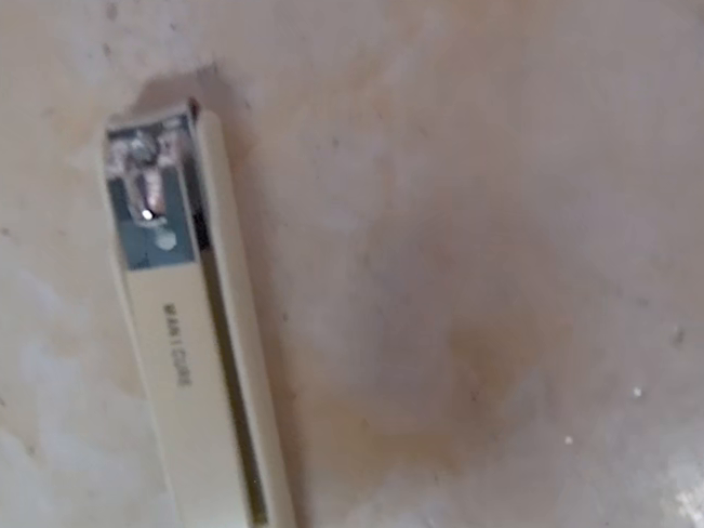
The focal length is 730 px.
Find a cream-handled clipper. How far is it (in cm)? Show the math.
Location: (170, 173)
Edge pixels: (140, 372), (260, 349)
Size in the image = sqrt((260 - 140)^2 + (372 - 349)^2) = 122 px
Actual size ≈ 2.1 cm
Distance from the camera = focal length * actual size / size in the image = 730 * 2.1 / 122 = 12.6 cm
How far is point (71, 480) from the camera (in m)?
0.141
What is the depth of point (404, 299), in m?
0.131
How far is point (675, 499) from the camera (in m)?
0.128
